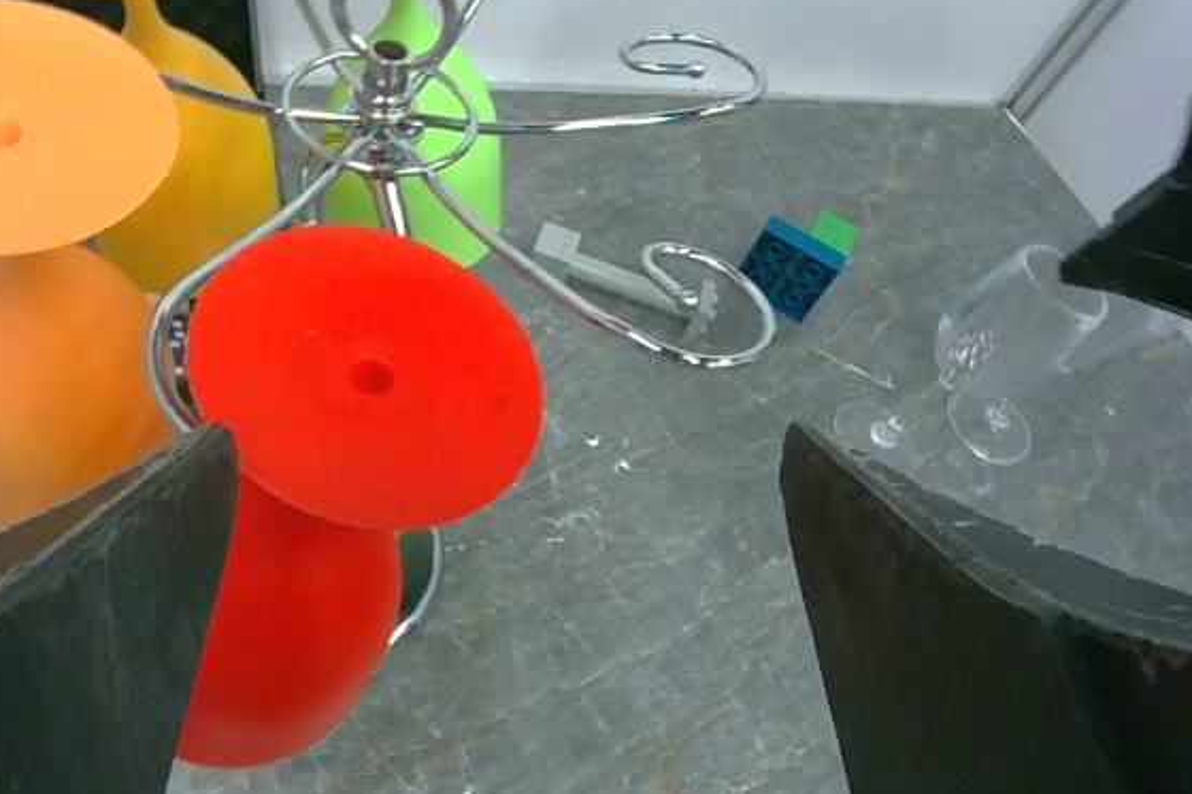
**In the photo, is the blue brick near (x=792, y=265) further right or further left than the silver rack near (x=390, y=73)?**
right

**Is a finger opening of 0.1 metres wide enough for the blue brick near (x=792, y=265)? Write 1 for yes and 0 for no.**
1

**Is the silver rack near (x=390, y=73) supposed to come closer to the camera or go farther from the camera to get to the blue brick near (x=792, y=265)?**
farther

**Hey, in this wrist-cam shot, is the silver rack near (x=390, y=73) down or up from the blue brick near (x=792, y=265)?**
up

